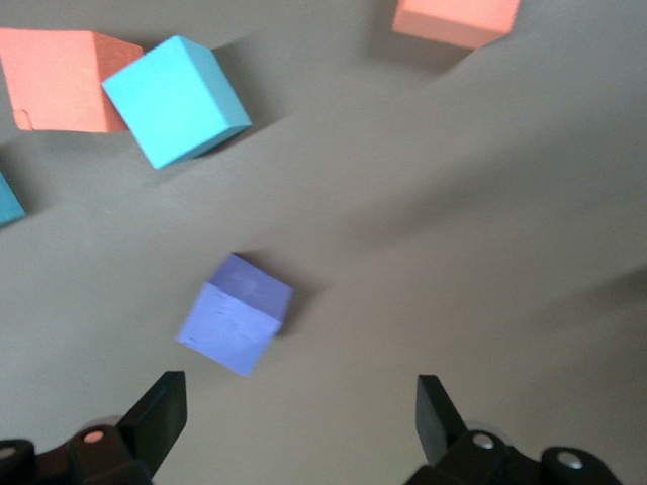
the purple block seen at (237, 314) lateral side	left
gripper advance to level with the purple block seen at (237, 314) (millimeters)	127
